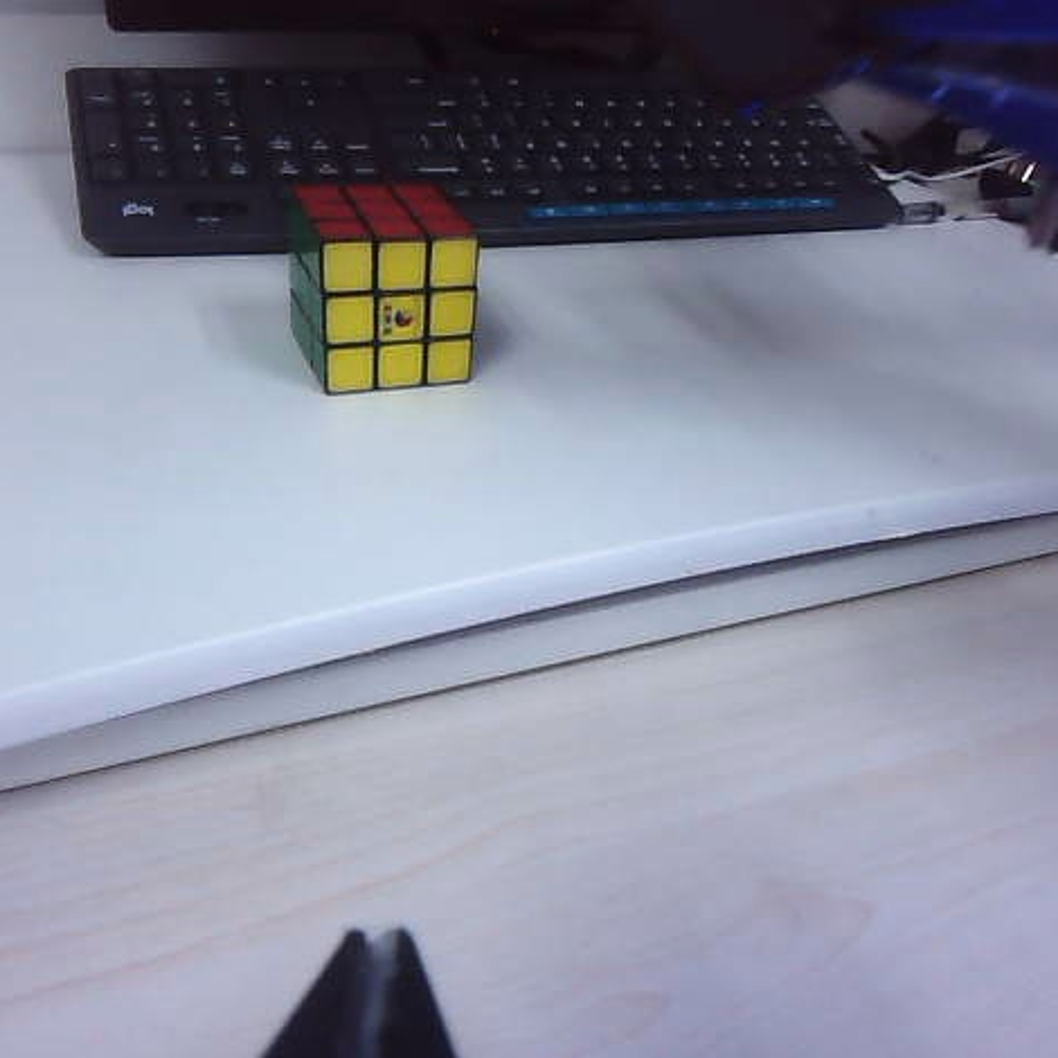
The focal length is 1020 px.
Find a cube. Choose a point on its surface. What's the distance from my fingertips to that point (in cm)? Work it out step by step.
Where the fingertips would meet: at (382, 952), depth ≈ 9.5 cm
Cube: at (381, 253), depth ≈ 34.9 cm
Forward = object depth - fingertip depth = 34.9 - 9.5 = 25.4 cm
Right of the fingertips ≈ -2.5 cm
Down from the fingertips ≈ -13.7 cm
Straight-line distance = √(forward² + right² + down²) = √(25.4² + (-2.5)² + (-13.7)²) = 29.0 cm
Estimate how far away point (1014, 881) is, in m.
0.279
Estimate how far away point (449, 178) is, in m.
0.509
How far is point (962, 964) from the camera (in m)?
0.256
